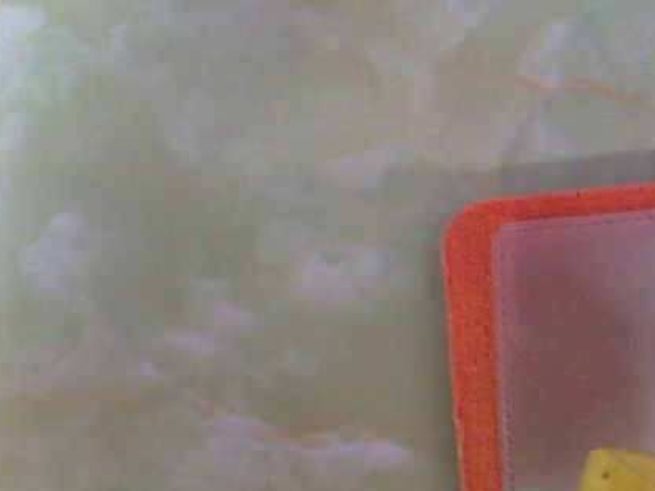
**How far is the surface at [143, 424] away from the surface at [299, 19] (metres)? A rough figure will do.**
0.08m

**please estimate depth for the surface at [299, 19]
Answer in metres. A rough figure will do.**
0.11m

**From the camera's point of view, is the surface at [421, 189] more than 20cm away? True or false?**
false

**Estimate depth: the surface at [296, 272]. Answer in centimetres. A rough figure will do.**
11cm

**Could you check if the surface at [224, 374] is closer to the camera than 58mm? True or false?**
false

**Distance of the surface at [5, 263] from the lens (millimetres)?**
104mm

